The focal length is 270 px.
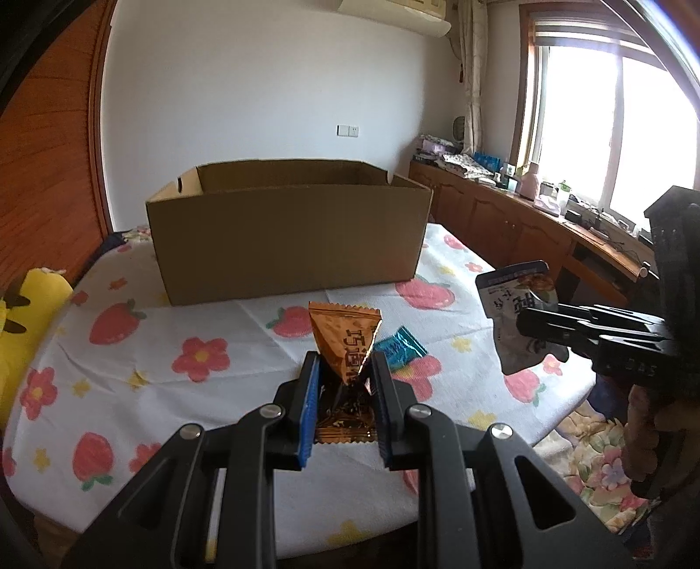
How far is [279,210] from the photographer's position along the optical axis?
9.33 inches

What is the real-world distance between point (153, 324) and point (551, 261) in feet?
4.849

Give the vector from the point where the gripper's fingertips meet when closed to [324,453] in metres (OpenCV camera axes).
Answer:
(-0.015, 0.071, 0.022)

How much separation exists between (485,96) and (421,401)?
2299mm

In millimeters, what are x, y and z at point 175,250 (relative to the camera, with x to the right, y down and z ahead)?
(-168, -40, 223)

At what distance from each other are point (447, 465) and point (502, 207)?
5.259ft

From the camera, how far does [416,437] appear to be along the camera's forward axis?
0.226 feet

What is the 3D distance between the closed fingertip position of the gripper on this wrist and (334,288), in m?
0.188

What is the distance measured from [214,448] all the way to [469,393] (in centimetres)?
20.3

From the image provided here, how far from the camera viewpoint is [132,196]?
1.462 meters

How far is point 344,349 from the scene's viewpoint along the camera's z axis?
115mm

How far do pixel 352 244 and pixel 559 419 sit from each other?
27.9 cm

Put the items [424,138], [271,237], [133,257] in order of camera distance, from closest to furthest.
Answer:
[271,237] < [133,257] < [424,138]

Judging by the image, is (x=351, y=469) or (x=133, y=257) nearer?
(x=351, y=469)

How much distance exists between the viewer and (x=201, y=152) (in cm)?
152.1

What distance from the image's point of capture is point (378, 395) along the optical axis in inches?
3.51

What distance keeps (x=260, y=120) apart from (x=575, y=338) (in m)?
2.021

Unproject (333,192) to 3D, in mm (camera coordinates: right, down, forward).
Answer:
(-14, -93, 243)

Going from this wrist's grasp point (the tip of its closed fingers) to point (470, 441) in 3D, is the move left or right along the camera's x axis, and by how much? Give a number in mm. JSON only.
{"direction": "right", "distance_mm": 36}

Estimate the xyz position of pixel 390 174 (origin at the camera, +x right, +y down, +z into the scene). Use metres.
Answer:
(0.062, -0.169, 0.364)

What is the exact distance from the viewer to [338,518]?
0.115 m

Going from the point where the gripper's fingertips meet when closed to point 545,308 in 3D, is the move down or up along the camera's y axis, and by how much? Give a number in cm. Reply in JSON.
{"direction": "up", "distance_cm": 2.1}

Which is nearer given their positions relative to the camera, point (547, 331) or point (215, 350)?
point (547, 331)

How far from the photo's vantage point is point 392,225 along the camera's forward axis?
0.287 metres

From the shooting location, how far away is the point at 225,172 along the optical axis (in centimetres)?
39.0

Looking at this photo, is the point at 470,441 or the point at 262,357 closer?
the point at 470,441

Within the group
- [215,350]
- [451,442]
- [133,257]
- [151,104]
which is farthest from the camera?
[151,104]
